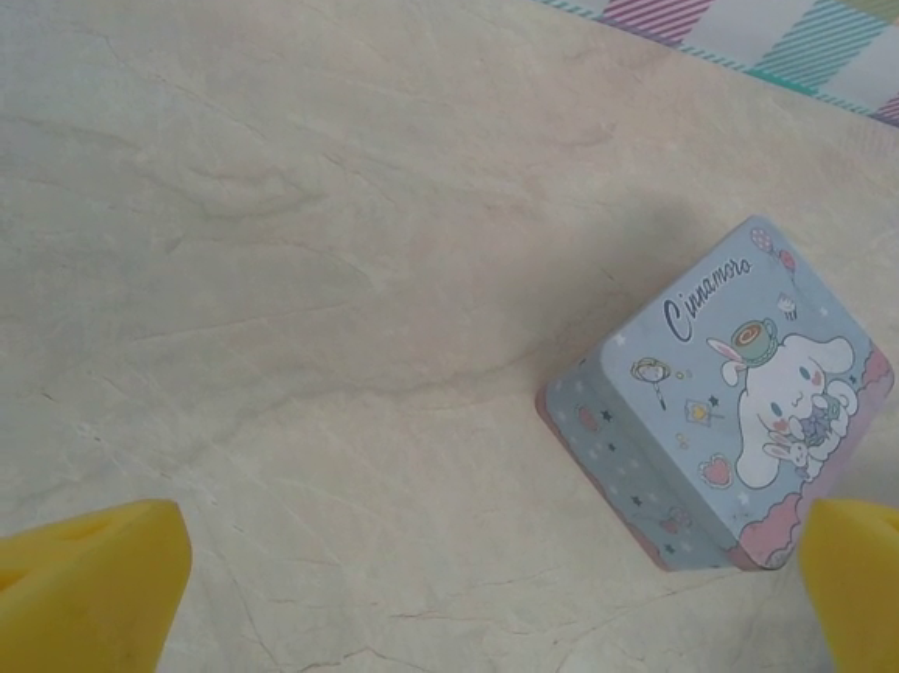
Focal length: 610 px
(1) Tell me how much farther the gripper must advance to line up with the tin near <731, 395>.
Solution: 18.4 centimeters
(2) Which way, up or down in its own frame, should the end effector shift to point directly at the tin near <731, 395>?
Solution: down
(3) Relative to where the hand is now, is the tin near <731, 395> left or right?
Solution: right
